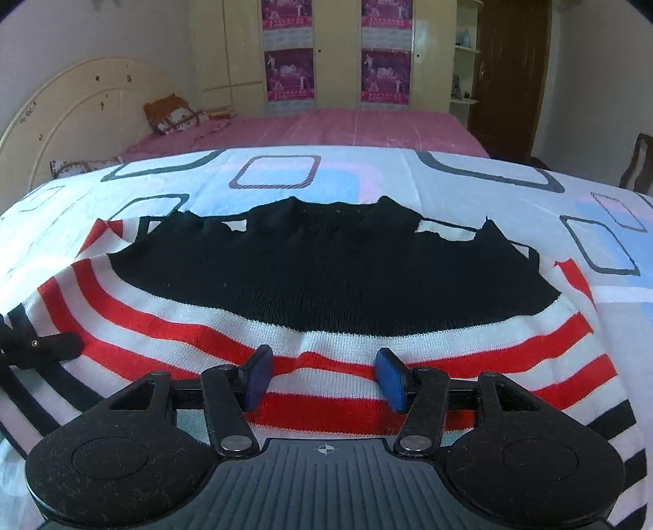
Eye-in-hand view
How much distance separates the camera from the bed sheet located at (x=490, y=179) (centimetres)? Write 'not visible' for anything that's not in the picture.
Answer: 35.8
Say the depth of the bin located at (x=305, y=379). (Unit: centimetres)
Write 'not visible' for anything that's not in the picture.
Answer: not visible
Find the distance between the pink bed located at (x=347, y=131) and the camera. (Unit: centimetres)
Write 'not visible' for anything that's not in the picture.
Answer: 125.5
